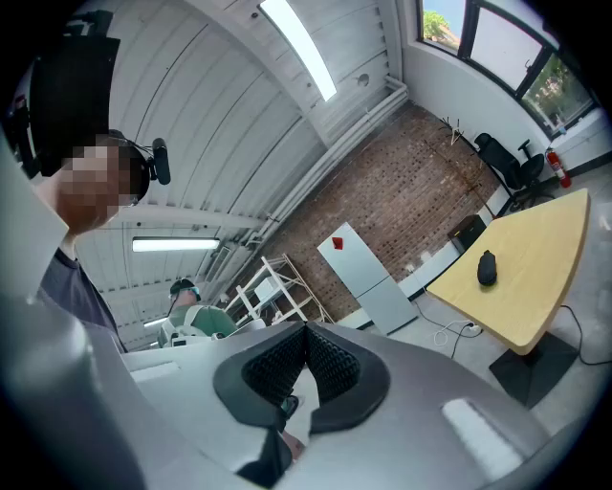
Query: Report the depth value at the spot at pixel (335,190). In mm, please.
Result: about 2357 millimetres
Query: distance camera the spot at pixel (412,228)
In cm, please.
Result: about 186.5 centimetres
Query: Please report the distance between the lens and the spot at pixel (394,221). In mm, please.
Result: about 1982 millimetres
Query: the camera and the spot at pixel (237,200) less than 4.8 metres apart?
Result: yes
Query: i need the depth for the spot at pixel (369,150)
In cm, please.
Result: about 205.2 centimetres
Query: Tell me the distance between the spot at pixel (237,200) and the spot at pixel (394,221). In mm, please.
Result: about 2412 millimetres
